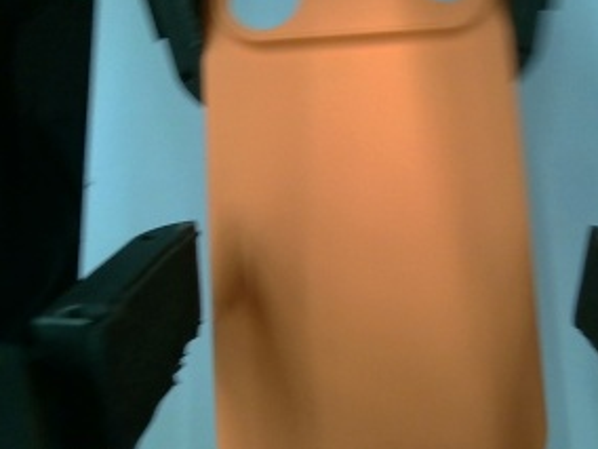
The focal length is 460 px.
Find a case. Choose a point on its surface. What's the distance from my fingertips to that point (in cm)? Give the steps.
Where the fingertips would meet: pixel (378, 237), depth ≈ 11.2 cm
Case: pixel (365, 220), depth ≈ 9.9 cm
Forward = object depth - fingertip depth = 9.9 - 11.2 = -1.3 cm
Right of the fingertips ≈ -0.4 cm
Down from the fingertips ≈ -0.4 cm
Distance = √(forward² + right² + down²) = √((-1.3)² + (-0.4)² + (-0.4)²) = 1.4 cm
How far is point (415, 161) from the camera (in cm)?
11.6
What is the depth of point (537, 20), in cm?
10.9
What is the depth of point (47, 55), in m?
0.280
